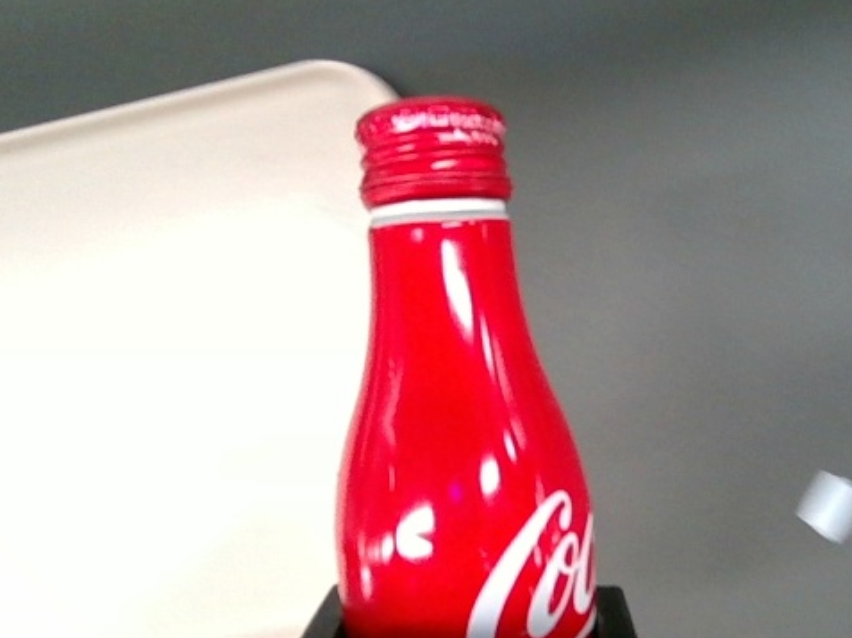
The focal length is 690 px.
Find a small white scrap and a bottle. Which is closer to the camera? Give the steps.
Small white scrap: at (835, 506), depth ≈ 33.9 cm
Bottle: at (465, 526), depth ≈ 11.4 cm
Compare the depths: 11.4 < 33.9
Closer: bottle
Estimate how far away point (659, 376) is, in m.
0.326
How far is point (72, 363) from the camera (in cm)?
32.0
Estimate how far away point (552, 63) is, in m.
0.299
